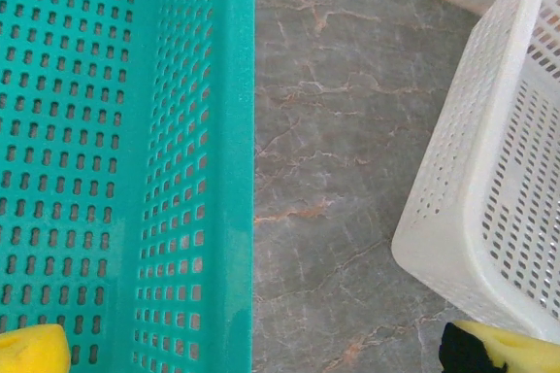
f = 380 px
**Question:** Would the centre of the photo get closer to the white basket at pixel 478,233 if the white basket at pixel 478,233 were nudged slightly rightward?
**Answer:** no

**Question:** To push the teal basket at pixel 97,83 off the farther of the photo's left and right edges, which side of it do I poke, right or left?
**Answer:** left

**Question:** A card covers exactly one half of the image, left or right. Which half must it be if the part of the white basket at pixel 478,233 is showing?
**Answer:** left

